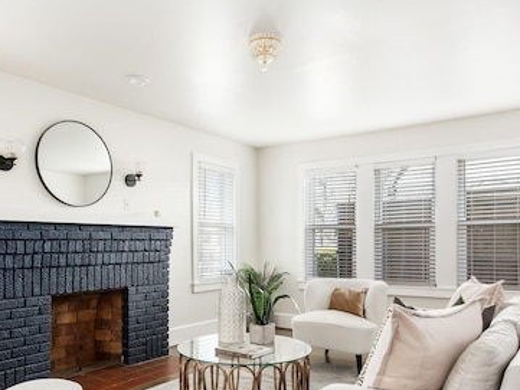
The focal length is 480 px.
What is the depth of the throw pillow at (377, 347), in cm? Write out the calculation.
Endpoints: (396, 304), (360, 386)
Real size ≈ 34.1 cm
Size in the image = √((396 - 360)² + (386 - 304)²) = 90 px
Depth = focal length × real size / size in the image = 480 × 34.1 / 90 = 181.9 cm
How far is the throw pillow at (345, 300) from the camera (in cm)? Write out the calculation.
Endpoints: (329, 302), (365, 302)
Real size ≈ 33.6 cm
Size in the image = 365 - 329 = 36 px
Depth = focal length × real size / size in the image = 480 × 33.6 / 36 = 448.0 cm
